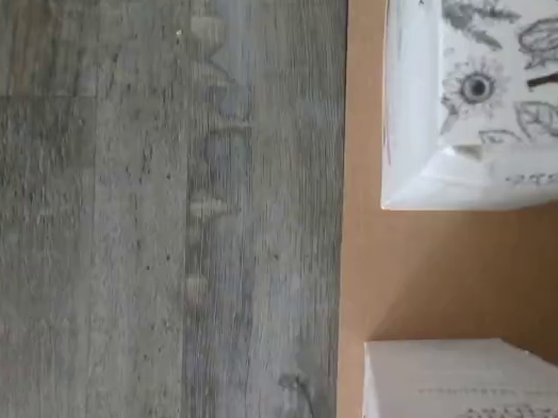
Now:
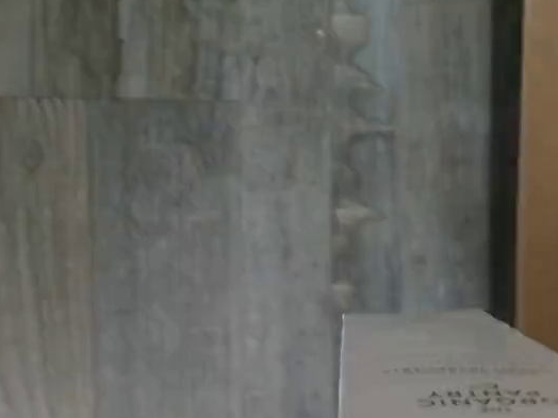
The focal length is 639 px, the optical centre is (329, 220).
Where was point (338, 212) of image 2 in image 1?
[193, 205]
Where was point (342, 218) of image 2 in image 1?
[197, 211]
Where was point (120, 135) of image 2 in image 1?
out of view
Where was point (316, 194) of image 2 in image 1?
[171, 187]
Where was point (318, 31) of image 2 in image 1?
[178, 32]
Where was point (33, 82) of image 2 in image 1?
out of view
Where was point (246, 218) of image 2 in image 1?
[99, 211]
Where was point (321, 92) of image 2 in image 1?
[178, 88]
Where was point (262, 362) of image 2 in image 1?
[110, 358]
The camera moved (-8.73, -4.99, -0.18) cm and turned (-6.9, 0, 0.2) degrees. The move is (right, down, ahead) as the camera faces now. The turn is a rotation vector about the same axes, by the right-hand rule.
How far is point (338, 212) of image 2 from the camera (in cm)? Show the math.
In image 1: (193, 205)
Lens distortion: small
Without the rotation = (193, 205) rotated by (6.9, 0, -0.2) degrees = (191, 128)
Shift in x = 191 - 338 = -147 px
Pixels from centre = 191 - 329 = -138 px
Depth = (focal length * move right - pixels from centre * move ahead) / shift = (639 * (-8.73) - (-138) * (-0.18)) / (-147) = (-5578.47 - 24.84) / (-147) = -5603.31 / (-147) = 38.1 cm
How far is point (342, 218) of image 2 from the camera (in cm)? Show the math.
In image 1: (197, 211)
Lens distortion: small
Without the rotation = (197, 211) rotated by (6.9, 0, -0.2) degrees = (196, 134)
Shift in x = 196 - 342 = -146 px
Pixels from centre = 196 - 329 = -133 px
Depth = (focal length * move right - pixels from centre * move ahead) / shift = (639 * (-8.73) - (-133) * (-0.18)) / (-146) = (-5578.47 - 23.94) / (-146) = -5602.41 / (-146) = 38.4 cm
